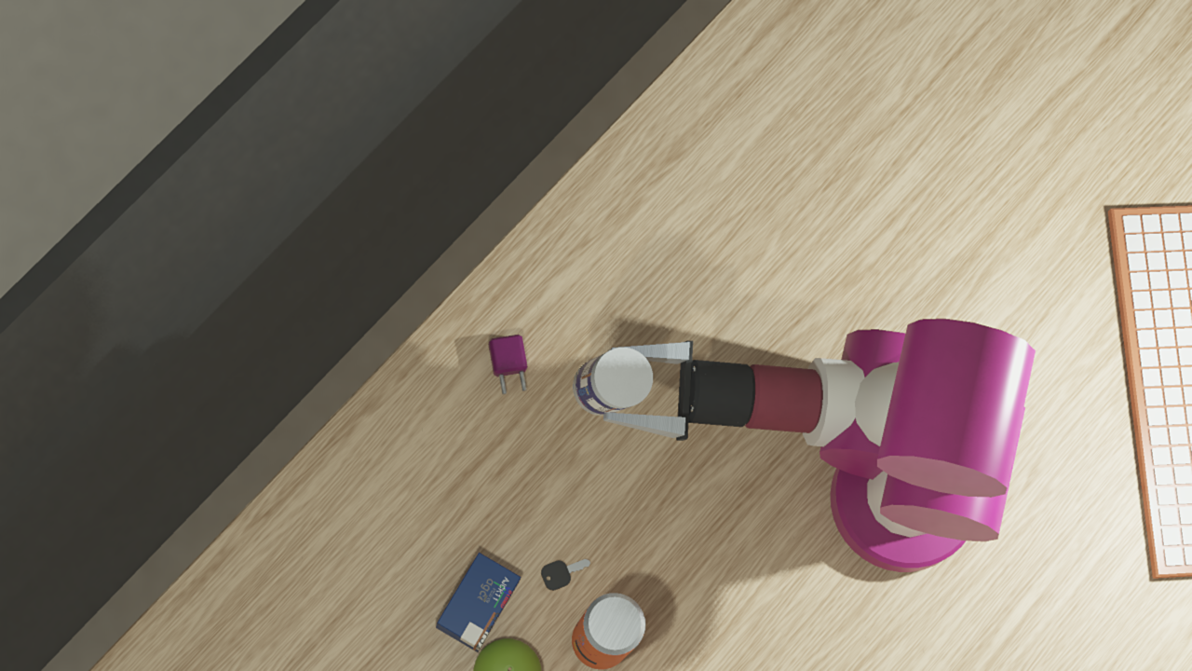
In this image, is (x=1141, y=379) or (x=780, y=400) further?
(x=1141, y=379)

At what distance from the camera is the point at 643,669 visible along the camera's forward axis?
2073 mm

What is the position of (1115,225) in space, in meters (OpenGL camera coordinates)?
(0.501, 0.106, -2.203)

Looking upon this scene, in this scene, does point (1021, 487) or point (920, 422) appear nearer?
point (920, 422)

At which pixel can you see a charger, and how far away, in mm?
(508,359), 2111 mm

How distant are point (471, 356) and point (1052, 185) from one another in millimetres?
592

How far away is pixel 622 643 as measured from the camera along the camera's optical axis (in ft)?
6.374

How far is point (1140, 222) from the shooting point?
220.6 centimetres

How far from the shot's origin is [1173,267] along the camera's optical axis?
2195 mm

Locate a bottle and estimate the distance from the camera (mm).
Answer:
(613, 381), 1921 mm

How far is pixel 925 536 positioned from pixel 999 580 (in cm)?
9.2

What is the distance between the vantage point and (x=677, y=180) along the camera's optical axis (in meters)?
2.188

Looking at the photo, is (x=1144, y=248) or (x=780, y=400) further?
(x=1144, y=248)

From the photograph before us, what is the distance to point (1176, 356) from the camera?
217.7 cm

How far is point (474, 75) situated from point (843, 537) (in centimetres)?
65.2

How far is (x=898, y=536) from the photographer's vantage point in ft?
6.852

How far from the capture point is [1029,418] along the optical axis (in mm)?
2163

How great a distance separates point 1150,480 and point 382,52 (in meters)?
0.818

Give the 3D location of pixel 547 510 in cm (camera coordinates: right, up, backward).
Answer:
(-4.5, -16.1, -210.0)
